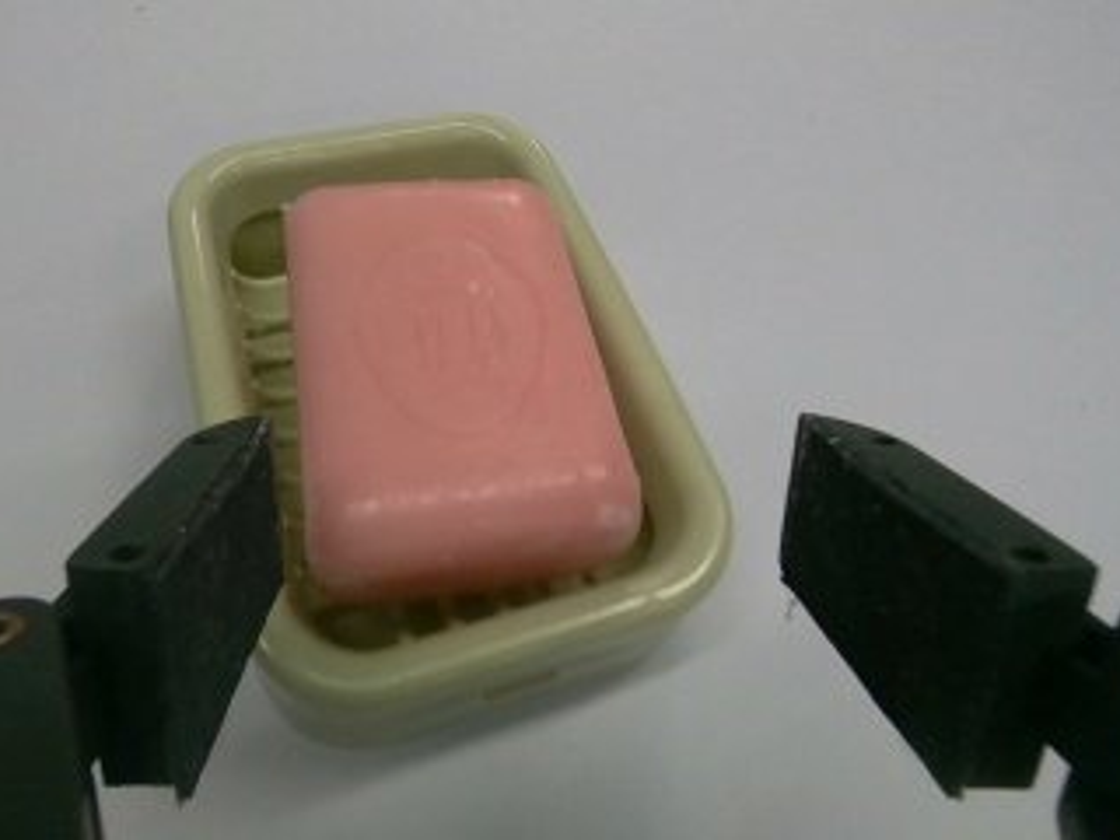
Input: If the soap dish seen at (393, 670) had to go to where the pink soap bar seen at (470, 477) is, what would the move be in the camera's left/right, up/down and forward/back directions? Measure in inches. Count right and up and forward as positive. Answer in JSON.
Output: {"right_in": 0.5, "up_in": 1.1, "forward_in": 0.1}
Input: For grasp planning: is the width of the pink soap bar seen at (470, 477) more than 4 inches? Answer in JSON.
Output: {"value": false}
